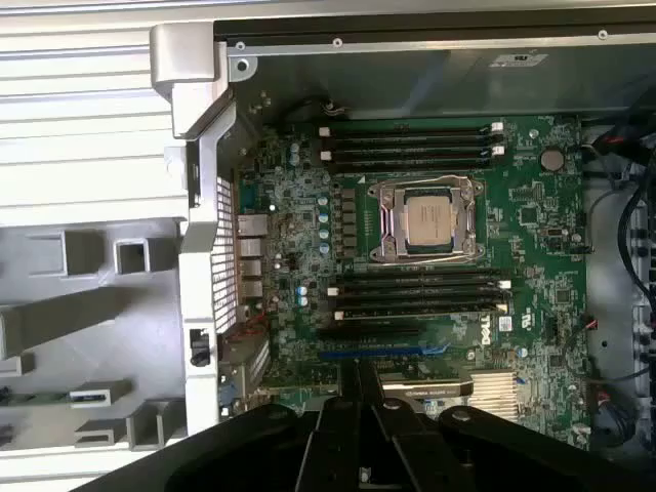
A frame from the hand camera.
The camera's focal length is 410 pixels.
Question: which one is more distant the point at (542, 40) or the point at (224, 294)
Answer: the point at (224, 294)

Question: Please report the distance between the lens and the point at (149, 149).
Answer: 37.7 cm

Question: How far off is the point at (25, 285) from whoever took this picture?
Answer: 37.2 cm

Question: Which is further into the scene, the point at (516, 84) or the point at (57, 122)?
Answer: the point at (57, 122)

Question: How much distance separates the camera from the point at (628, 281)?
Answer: 35.5 cm

